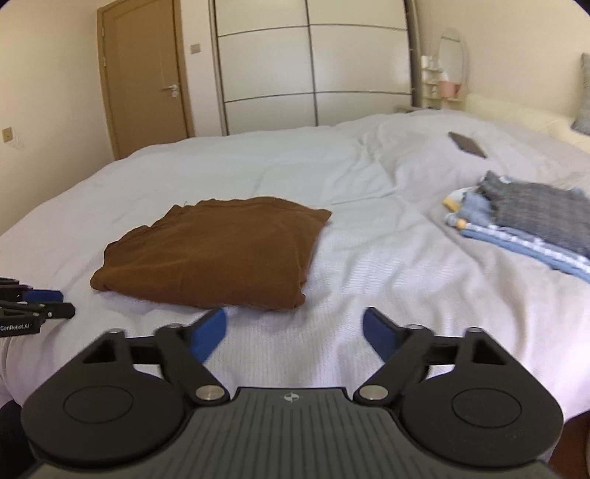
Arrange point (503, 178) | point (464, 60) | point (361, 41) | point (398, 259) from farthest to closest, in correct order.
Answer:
point (361, 41)
point (464, 60)
point (503, 178)
point (398, 259)

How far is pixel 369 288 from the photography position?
24.7 cm

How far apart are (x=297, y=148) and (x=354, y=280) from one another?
731 mm

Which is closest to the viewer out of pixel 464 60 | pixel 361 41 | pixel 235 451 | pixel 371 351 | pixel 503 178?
pixel 235 451

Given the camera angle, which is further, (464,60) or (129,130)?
(129,130)

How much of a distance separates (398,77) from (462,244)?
2291 millimetres

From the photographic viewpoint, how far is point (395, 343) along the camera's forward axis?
0.309ft

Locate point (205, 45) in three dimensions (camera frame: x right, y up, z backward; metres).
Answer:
(-0.750, 1.749, -1.716)

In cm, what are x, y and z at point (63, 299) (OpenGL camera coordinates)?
(-30.4, -6.2, -25.8)

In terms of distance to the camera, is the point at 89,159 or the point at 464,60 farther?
the point at 89,159

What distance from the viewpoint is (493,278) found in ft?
0.756

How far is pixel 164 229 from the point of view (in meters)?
0.356

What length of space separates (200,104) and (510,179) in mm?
2330

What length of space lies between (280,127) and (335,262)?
2.195 metres

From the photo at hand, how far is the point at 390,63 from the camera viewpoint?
1824 mm

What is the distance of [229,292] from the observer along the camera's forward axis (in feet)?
0.746

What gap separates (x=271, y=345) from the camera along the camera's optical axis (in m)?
0.208

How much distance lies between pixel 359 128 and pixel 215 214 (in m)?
0.879

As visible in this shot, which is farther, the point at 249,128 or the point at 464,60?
the point at 249,128

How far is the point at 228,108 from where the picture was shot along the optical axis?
82.01 inches

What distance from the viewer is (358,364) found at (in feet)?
0.604

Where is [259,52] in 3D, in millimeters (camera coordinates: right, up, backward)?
(-294, 1671, -1818)

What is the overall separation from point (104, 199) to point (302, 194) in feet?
1.816
